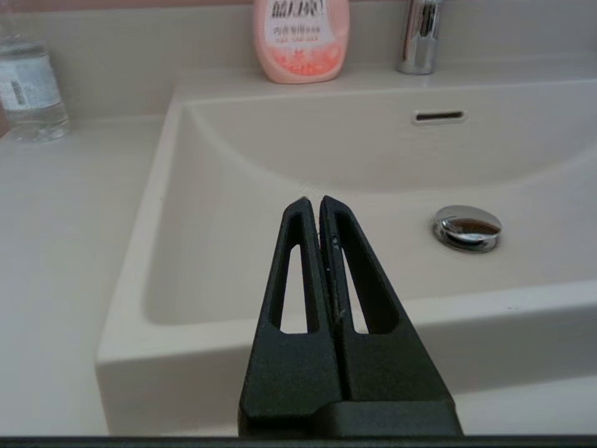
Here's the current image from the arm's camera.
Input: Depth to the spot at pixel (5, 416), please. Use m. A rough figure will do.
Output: About 0.20 m.
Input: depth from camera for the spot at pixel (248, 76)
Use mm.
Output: About 497 mm.
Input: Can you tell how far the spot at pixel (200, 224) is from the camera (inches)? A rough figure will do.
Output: About 12 in.
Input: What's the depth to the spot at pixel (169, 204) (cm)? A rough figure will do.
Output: About 25 cm.
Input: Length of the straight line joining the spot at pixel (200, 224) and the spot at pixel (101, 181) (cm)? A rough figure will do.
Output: About 16 cm.
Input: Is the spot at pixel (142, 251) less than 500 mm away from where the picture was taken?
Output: Yes.
